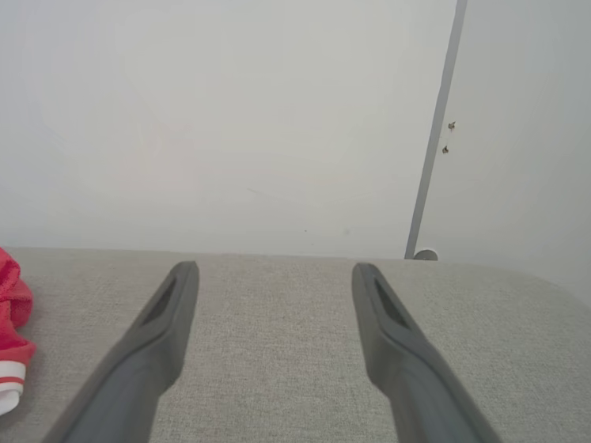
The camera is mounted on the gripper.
The surface at (198, 360) vs the surface at (495, 190), which is nearer the lens? surface at (198, 360)
Tell me the distance from the camera to the surface at (167, 422). Answer in meters. Number only. 0.222
The surface at (301, 26) to the surface at (579, 418), how far in meters? Number only. 0.487
In the actual world, the surface at (236, 1) is how far from the surface at (198, 360) in meters? Number only. 0.433
If I drew a straight line from the surface at (344, 304) to the surface at (167, 422), how long would it be in meters? Number only. 0.181
Between the surface at (236, 1) and the surface at (344, 304), which is nearer the lens? surface at (344, 304)
distance camera the surface at (301, 26)
Answer in meters. Number only. 0.505
